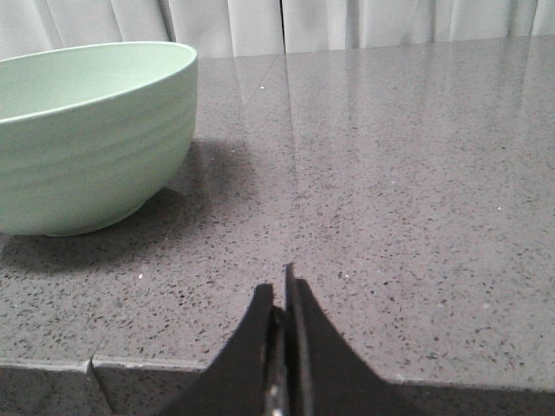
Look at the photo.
Gripper needs to go left or right to reach the bowl at [88, 130]? Answer in JSON.
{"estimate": "left"}

Is the bowl at [88, 130] beyond where the jaws end up after a 3.5 inches advance along their pointing direction? Answer in JSON.
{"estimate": true}

In the wrist camera's image, what's the vertical gap between the bowl at [88, 130] and the gripper's pointing direction (inches)? Roughly is fine. Answer in JSON. Use signs: + is down.
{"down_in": -1}

